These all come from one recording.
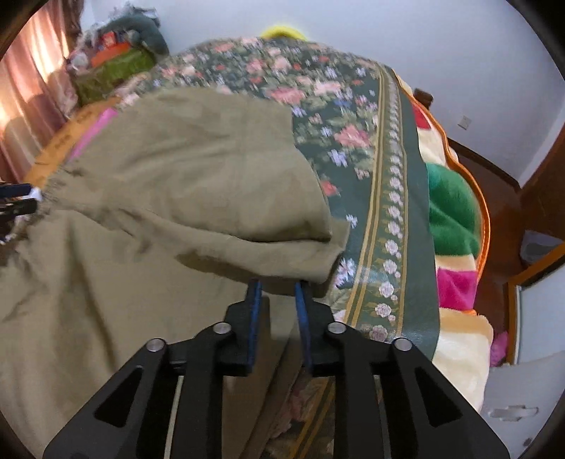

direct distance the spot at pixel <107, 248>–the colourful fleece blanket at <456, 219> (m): 0.327
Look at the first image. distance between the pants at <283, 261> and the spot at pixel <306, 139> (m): 0.187
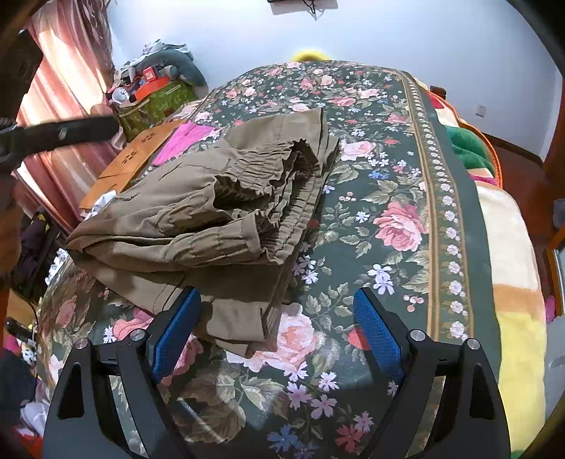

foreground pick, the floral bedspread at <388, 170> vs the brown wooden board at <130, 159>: floral bedspread
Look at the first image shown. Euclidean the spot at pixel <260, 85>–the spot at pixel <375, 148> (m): 0.246
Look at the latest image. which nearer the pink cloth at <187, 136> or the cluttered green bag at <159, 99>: pink cloth
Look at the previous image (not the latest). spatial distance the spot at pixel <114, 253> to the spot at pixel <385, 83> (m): 0.472
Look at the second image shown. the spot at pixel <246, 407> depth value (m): 0.085
